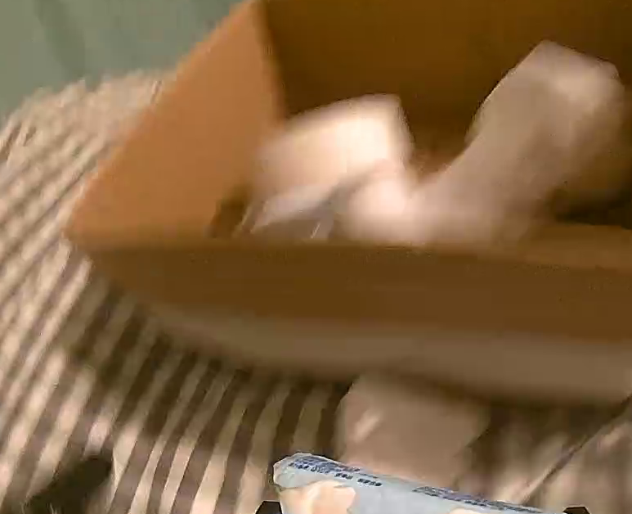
- Say whether the spot at pixel (366, 198) sits closer to the lens than the spot at pixel (114, 62) does.
- Yes
- How far would I have to move to get from the spot at pixel (621, 376) to the spot at pixel (433, 491) in a straight line?
- 9.4cm
- Which is nearer in depth, the spot at pixel (433, 491) or the spot at pixel (463, 349)?
- The spot at pixel (433, 491)
- Tell me if the spot at pixel (189, 88) is beyond 10cm from the camera.
- Yes
- The spot at pixel (621, 376) — depth?
- 14.4cm
- what is distance of the spot at pixel (489, 383) to the camera
- 17.6cm
